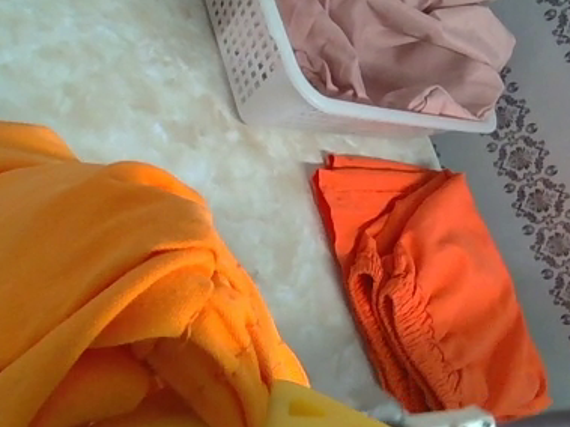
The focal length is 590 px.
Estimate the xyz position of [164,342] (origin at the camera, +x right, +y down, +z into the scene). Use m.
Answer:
(-0.015, 0.016, 0.073)

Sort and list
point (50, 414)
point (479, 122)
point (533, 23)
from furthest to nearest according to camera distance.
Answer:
point (533, 23) → point (479, 122) → point (50, 414)

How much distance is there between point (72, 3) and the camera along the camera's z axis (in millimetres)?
458

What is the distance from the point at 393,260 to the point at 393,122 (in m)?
0.131

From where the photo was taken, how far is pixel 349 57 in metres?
0.588

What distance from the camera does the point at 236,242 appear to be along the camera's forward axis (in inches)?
19.19

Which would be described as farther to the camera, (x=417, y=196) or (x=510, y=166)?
(x=510, y=166)

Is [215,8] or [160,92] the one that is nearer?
[160,92]

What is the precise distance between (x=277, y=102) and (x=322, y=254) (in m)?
0.150

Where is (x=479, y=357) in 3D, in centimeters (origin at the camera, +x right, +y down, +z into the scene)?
(19.0, 14.2, 60.4)

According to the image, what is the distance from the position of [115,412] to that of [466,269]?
583 mm

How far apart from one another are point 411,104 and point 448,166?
0.295m

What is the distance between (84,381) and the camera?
7.0 centimetres

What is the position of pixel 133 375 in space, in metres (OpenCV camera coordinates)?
(-0.019, 0.020, 0.073)

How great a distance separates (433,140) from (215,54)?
41.9 cm

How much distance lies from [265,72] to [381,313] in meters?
0.236

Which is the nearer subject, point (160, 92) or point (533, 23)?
point (160, 92)

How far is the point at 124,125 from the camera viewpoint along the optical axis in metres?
0.450

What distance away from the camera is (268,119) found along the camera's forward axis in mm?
528

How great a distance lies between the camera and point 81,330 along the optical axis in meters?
0.068

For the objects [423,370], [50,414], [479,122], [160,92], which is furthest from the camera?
[479,122]

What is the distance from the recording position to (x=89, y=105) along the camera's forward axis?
43.3 cm

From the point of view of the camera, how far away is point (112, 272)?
0.075 m
